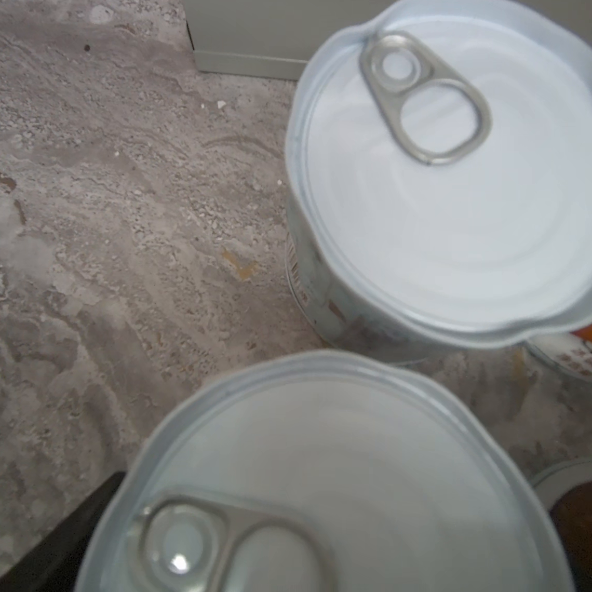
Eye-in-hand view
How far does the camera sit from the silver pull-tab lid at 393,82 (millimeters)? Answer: About 76 mm
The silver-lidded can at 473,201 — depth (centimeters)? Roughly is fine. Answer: About 7 cm
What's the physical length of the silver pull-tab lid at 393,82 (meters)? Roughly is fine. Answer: About 0.03 m
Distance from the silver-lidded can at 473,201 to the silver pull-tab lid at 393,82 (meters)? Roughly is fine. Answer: About 0.03 m
